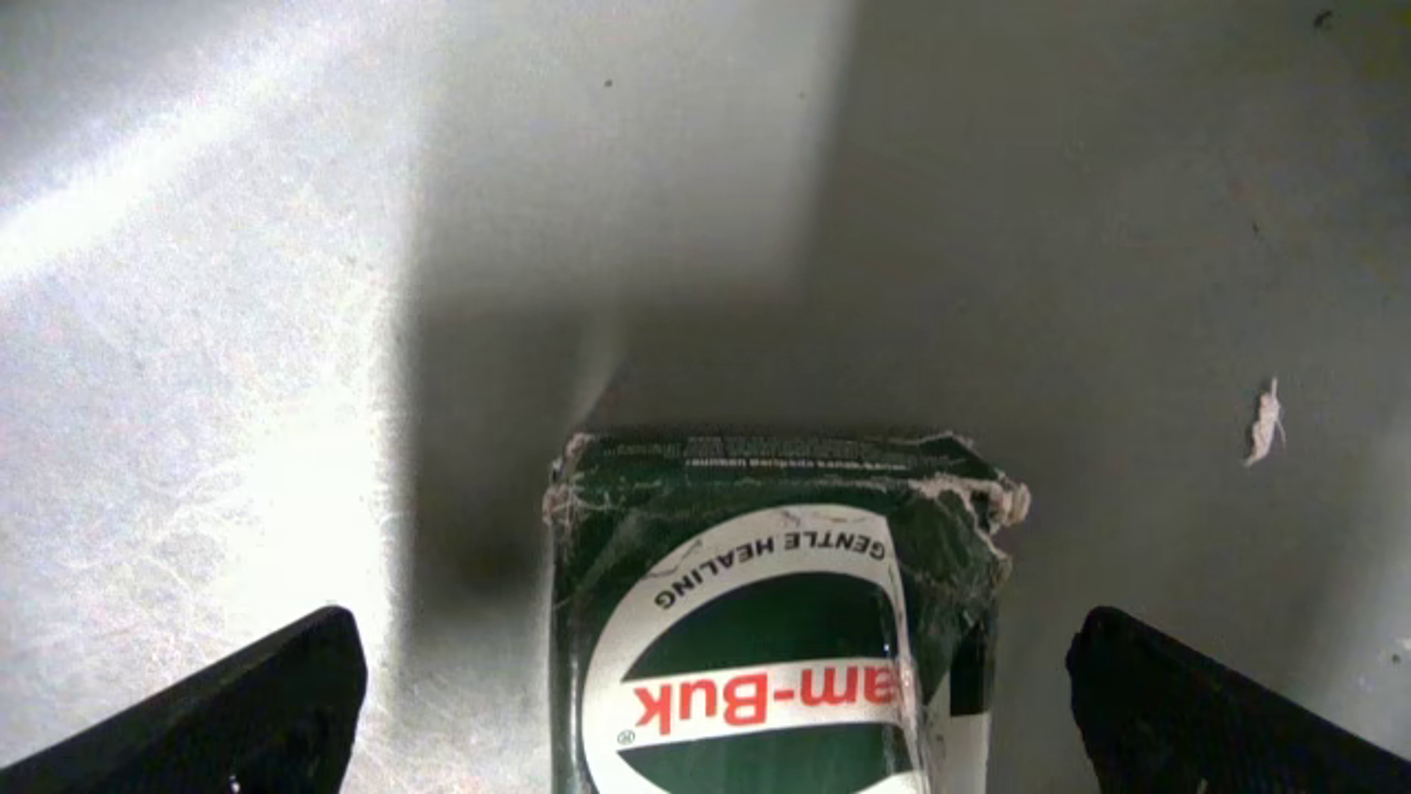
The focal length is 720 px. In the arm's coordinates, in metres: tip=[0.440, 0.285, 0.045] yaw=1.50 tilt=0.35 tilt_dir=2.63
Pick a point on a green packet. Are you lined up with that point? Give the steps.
Green packet: at (781, 570)
Where the gripper would land: (704, 651)
Gap right in the image ≈ 0.008 m
Gap up in the image ≈ 0.015 m
Image right, in the arm's axes = (cos(yaw), sin(yaw)) = (cos(1.50), sin(1.50)) = (0.071, 0.997)
Image up, in the arm's axes = (-sin(yaw), cos(yaw)) = (-0.997, 0.071)
Move = gap right * image right + gap up * image up = 0.008 * (0.071, 0.997) + 0.015 * (-0.997, 0.071) = (-0.014, 0.009) m
Target = tip + move = (0.440, 0.285) + (-0.014, 0.009) = (0.426, 0.294) m
Length of the move = sqrt((-0.014)^2 + 0.009^2) = 0.017 m
Lined up (within 0.02 m)? 0.017 < 0.02, so yes
